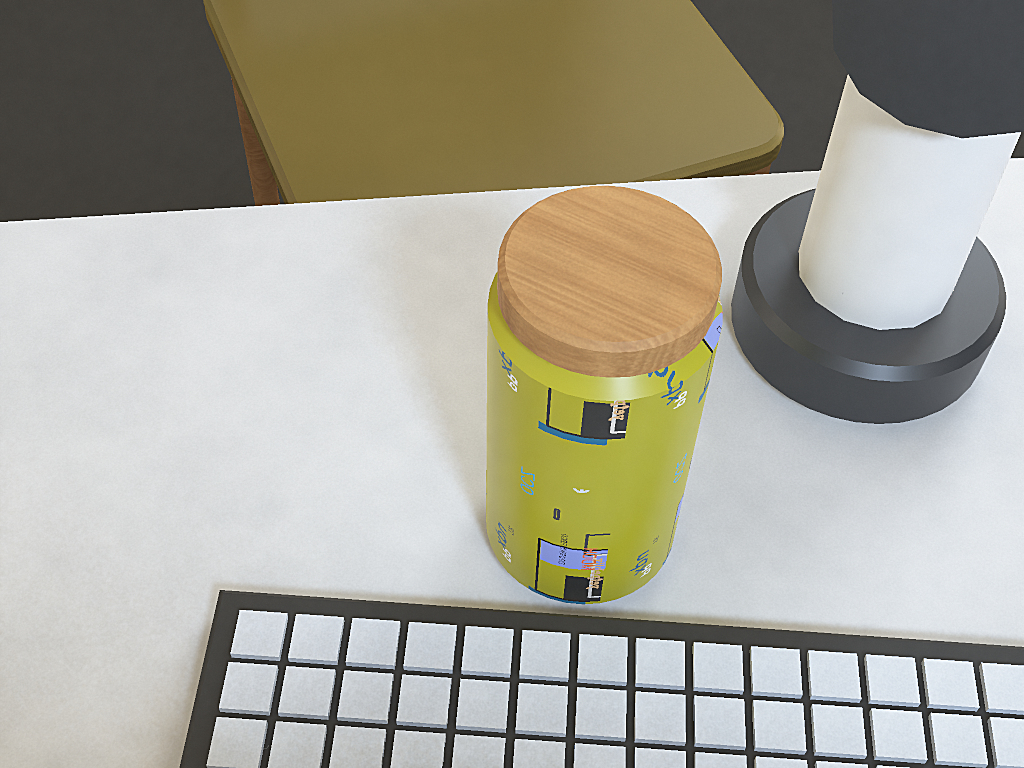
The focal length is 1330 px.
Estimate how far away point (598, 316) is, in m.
0.360
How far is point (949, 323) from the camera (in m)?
0.505
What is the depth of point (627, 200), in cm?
38.7
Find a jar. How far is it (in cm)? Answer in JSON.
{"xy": [596, 387], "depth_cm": 36.7}
